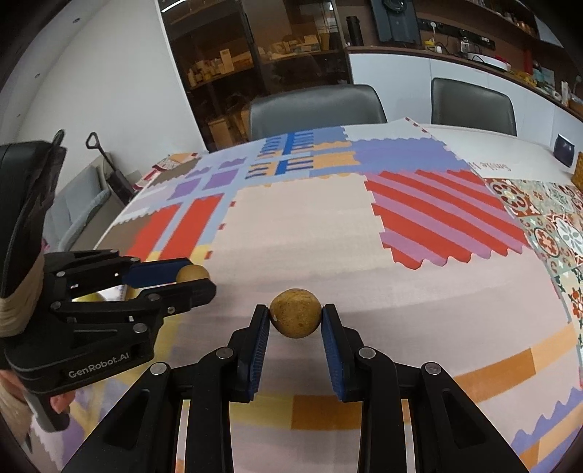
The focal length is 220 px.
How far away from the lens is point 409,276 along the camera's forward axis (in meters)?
0.170

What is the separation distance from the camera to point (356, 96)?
0.478m

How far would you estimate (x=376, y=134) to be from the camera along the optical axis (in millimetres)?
413

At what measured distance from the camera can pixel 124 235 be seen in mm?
342

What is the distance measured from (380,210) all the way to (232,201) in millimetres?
206

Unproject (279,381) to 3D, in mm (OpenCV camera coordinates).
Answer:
(-11, 89, 135)

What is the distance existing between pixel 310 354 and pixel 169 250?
0.228 metres

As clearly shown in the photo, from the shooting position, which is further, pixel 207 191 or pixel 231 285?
pixel 207 191

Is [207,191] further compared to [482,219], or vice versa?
[207,191]

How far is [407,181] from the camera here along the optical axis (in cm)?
26.7

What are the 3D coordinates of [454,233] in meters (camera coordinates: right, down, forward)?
(0.164, -0.018, 0.188)

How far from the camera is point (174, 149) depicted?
4.622 feet

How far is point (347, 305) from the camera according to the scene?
166 mm

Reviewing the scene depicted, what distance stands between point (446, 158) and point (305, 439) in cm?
42.5

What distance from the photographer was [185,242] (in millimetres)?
270

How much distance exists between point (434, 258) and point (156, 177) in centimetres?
68.5

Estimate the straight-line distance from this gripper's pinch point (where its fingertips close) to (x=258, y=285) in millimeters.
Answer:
77

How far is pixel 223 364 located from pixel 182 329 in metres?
0.138

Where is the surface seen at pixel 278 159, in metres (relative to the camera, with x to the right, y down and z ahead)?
(-0.031, -0.169, 0.393)

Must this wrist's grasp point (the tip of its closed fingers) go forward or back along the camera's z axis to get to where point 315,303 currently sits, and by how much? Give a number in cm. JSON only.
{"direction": "back", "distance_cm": 2.1}

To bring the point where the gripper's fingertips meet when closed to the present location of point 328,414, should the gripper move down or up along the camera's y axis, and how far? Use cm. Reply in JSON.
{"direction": "down", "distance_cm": 6.6}

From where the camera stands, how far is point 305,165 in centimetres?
35.2

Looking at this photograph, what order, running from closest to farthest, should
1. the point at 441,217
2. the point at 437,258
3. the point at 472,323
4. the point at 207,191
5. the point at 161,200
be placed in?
the point at 472,323 < the point at 437,258 < the point at 441,217 < the point at 207,191 < the point at 161,200

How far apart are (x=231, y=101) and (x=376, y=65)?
786mm

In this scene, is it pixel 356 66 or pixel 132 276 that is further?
pixel 356 66

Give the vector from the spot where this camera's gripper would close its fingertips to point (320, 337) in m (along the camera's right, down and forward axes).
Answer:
(0.017, 0.026, 0.023)

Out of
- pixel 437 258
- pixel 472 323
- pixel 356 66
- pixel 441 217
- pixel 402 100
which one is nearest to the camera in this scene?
pixel 472 323
